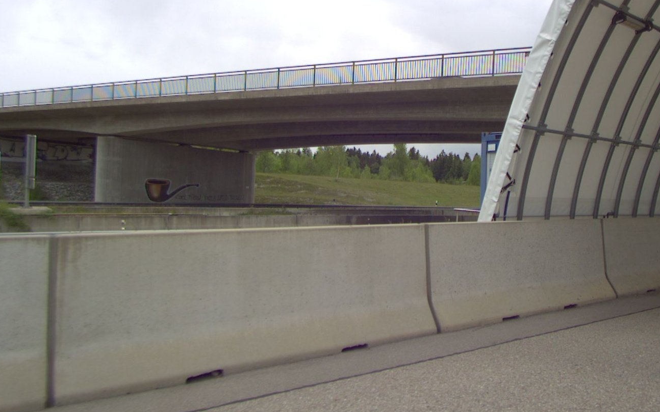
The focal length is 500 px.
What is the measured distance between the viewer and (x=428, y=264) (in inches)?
218

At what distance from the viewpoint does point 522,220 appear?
24.4ft

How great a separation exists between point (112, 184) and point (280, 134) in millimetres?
13796

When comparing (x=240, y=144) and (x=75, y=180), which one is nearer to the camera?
(x=240, y=144)

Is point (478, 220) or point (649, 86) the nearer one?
point (478, 220)

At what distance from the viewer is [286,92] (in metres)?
28.7

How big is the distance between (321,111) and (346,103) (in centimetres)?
190

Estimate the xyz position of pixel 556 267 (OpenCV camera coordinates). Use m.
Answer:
(3.12, 0.82, 6.65)

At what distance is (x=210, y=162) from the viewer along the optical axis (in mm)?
45143

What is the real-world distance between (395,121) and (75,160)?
1677 inches

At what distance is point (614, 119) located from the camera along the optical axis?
787 centimetres

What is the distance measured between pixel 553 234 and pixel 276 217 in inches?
852

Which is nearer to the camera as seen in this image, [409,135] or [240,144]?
[409,135]

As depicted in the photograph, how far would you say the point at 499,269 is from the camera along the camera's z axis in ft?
19.8

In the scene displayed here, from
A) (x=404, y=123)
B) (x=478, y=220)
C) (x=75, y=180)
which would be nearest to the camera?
(x=478, y=220)

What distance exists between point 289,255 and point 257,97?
26.3 meters

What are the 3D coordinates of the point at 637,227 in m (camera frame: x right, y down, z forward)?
(5.05, 0.34, 7.79)

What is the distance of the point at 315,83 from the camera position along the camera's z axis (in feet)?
91.5

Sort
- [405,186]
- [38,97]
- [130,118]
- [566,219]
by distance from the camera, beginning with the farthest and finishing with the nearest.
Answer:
1. [405,186]
2. [38,97]
3. [130,118]
4. [566,219]

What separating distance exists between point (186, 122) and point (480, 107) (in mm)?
21001

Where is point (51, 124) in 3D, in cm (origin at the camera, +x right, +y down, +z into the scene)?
(-2353, -678, 4544)

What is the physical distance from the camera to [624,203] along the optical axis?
8999 millimetres

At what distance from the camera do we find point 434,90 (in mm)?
24401
